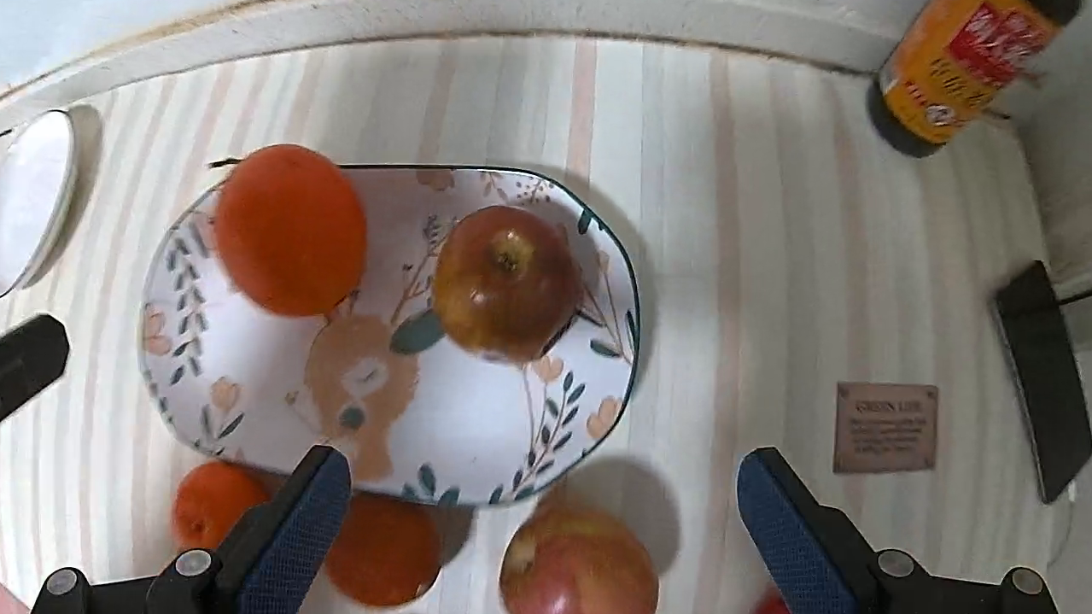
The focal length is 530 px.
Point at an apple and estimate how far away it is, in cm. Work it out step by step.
Pixel: (505, 284)
Edge pixels: (483, 355), (530, 212)
Span in pixels = √((530 - 483)² + (355 - 212)²) = 151 px
Physical span ≈ 5.9 cm
Distance = focal length × physical span / span in pixels = 530 × 5.9 / 151 = 20.7 cm
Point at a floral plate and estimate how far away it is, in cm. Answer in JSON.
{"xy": [429, 423], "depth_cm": 24.2}
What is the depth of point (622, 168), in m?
0.27
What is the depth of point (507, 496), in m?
0.21
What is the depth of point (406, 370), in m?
0.25
